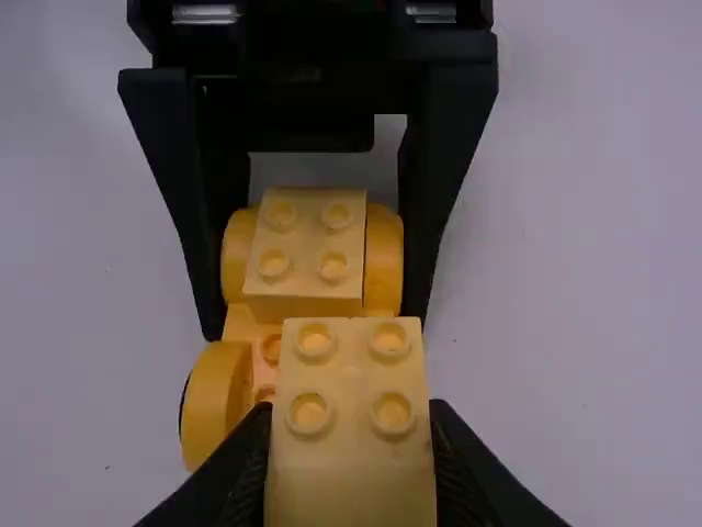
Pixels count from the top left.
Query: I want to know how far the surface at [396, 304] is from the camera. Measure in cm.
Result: 12.6 cm
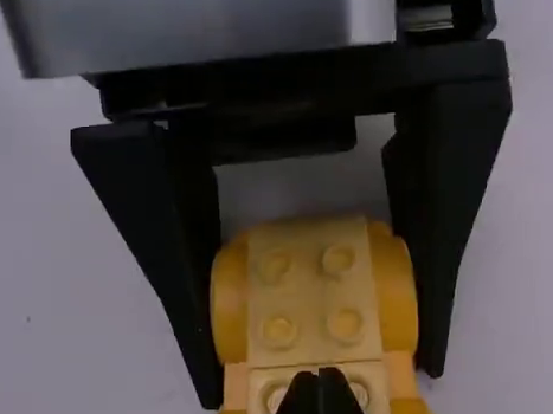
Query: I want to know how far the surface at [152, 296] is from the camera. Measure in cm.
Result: 15.8 cm
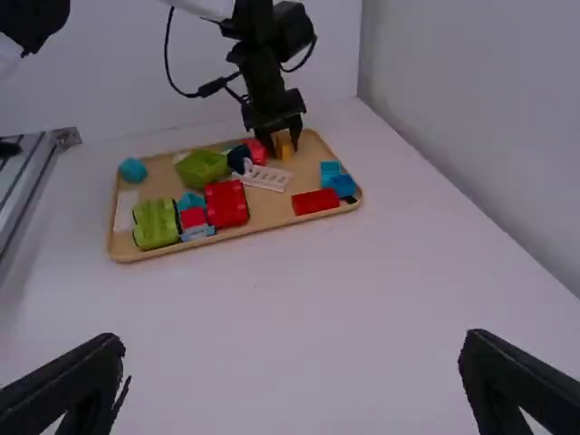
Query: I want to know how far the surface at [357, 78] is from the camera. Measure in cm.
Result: 82.8 cm
